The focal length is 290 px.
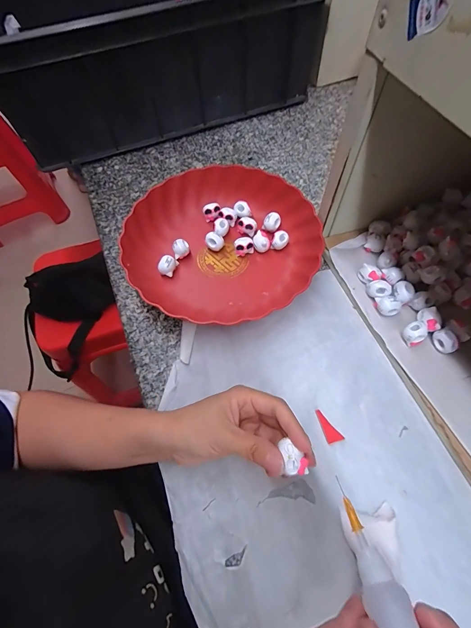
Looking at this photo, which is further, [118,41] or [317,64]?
[317,64]

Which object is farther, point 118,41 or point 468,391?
point 118,41

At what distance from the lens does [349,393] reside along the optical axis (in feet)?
1.03

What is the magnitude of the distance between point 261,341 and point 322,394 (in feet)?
0.28

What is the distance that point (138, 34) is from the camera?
1.302ft

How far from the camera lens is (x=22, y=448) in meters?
0.27

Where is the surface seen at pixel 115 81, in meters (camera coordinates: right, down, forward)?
(-0.186, -0.359, 0.455)

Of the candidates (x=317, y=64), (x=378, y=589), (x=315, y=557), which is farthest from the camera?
(x=317, y=64)

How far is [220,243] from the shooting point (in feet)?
1.30

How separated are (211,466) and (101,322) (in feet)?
1.55

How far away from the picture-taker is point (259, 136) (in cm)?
53.1

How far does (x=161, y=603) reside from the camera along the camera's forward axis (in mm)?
251

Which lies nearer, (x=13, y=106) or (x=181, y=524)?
(x=181, y=524)

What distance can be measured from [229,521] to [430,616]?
0.532 ft

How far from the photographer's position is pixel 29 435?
27.4 centimetres

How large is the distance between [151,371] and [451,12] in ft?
1.18

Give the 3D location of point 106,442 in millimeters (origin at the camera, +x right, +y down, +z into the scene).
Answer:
(-117, 116, 265)

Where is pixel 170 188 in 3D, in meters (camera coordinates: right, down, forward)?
(-0.090, -0.176, 0.411)

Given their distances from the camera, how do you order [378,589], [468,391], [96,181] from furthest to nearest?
[96,181] → [468,391] → [378,589]

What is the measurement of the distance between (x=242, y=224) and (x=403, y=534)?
0.37 m

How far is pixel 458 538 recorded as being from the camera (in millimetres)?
256

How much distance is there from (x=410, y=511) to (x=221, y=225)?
37.3 centimetres

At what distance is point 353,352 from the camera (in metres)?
0.34
